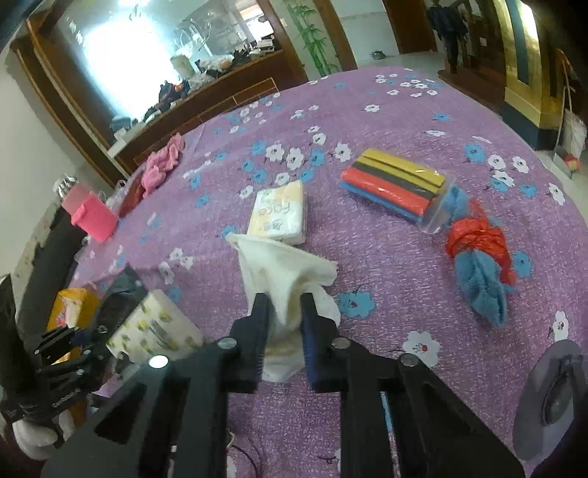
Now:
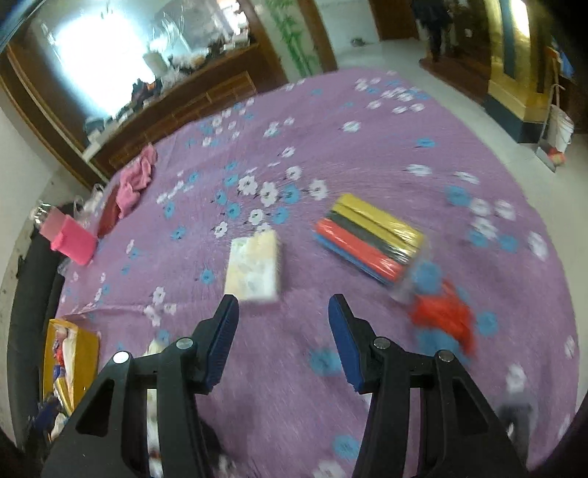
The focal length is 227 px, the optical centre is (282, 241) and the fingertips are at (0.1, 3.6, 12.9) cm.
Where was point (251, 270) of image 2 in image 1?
[276, 211]
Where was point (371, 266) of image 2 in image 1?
[396, 202]
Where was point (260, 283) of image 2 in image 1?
[284, 222]
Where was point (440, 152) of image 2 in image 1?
[456, 123]
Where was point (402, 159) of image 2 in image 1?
[421, 127]
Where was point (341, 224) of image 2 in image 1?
[365, 170]
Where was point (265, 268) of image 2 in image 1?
[290, 210]
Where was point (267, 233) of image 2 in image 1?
[294, 182]
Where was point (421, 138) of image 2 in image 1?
[437, 113]
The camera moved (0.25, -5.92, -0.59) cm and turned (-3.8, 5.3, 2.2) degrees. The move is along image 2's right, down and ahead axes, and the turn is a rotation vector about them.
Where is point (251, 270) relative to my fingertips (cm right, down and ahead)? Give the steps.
In image 1: (276, 211)
Lens distortion: small
Without the rotation = (276, 211) rotated by (3.8, -5.3, -2.2) degrees = (253, 196)
Disparity in y = 196 - 270 = -74 px
Pixels from centre = 196 - 241 = -45 px
Depth = (focal length * move down - pixels from centre * move ahead) / disparity = (227 * (-5.92) - (-45) * (-0.59)) / (-74) = (-1343.84 - 26.55) / (-74) = -1370.39 / (-74) = 18.5 cm
Right of the camera = (x - centre x) * depth / focal length = (251 - 282) * 18.5 / 227 = -2.5 cm
Down from the camera = (y - centre y) * depth / focal length = (270 - 241) * 18.5 / 227 = 2.4 cm
Offset = (right, down, depth) - fingertips = (-2.5, 2.4, 18.5) - (0.1, 3.6, 12.9) = (-2.6, -1.2, 5.6) cm
Between the fingers? no
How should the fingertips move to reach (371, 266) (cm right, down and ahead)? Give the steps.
In image 1: (396, 202)
Lens distortion: noticeable, but triangulation still works here
Without the rotation = (396, 202) rotated by (3.8, -5.3, -2.2) degrees = (370, 184)
Disparity in y = 184 - 266 = -82 px
Pixels from centre = 184 - 241 = -57 px
Depth = (focal length * move down - pixels from centre * move ahead) / disparity = (227 * (-5.92) - (-57) * (-0.59)) / (-82) = (-1343.84 - 33.63) / (-82) = -1377.47 / (-82) = 16.8 cm
Right of the camera ≈ 7.0 cm
Down from the camera ≈ 1.9 cm
Offset = (right, down, depth) - fingertips = (7.0, 1.9, 16.8) - (0.1, 3.6, 12.9) = (6.9, -1.7, 3.9) cm
Between the fingers? no
